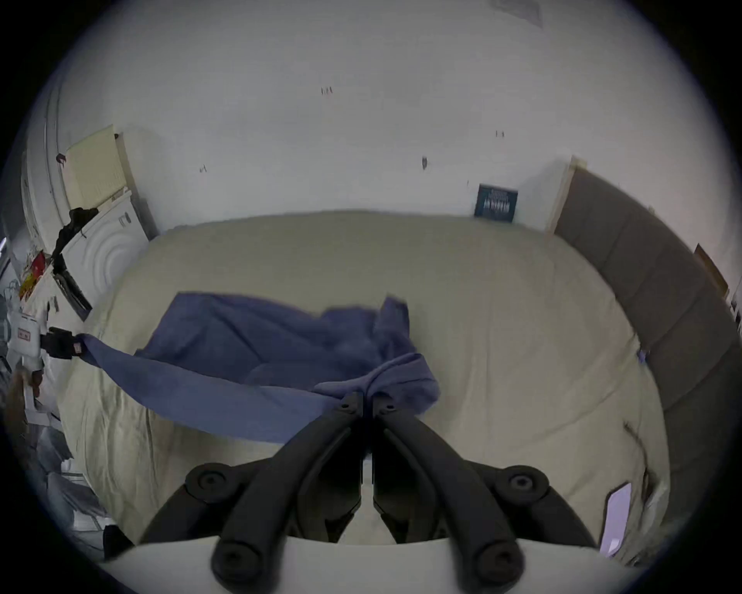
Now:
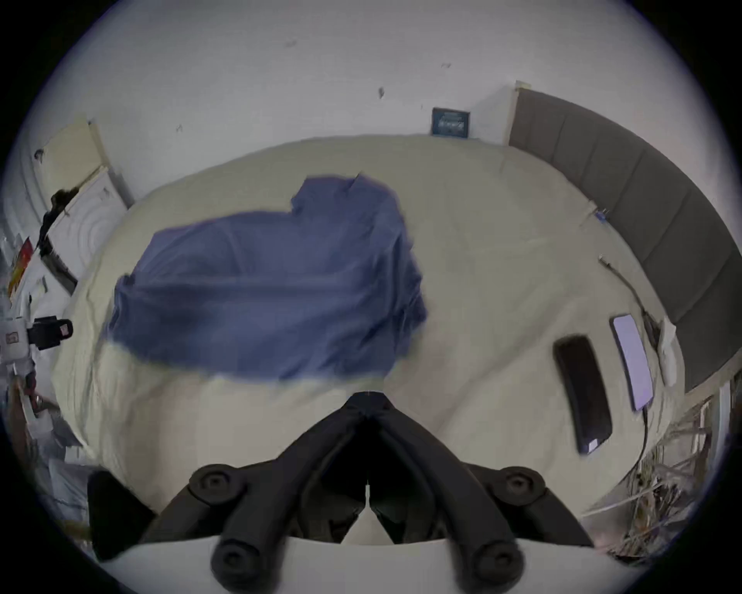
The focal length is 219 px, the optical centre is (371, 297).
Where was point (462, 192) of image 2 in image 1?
[506, 355]
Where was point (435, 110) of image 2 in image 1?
[481, 187]
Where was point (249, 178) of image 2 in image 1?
[264, 270]
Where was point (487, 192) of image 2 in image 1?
[533, 351]
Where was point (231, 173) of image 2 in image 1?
[249, 246]
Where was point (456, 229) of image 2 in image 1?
[486, 431]
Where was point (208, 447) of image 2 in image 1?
out of view
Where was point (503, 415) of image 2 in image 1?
out of view
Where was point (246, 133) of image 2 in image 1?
[272, 189]
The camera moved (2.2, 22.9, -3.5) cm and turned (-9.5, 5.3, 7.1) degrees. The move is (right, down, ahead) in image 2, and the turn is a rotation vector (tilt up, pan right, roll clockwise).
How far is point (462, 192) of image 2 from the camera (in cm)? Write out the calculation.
Same point in image 1: (506, 355)
Lens distortion: too large to triangulate
Estimated depth ≈ 38.7 cm
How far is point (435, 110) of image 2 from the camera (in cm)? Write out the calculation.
Same point in image 1: (481, 187)
Lens distortion: too large to triangulate
Estimated depth ≈ 69.7 cm
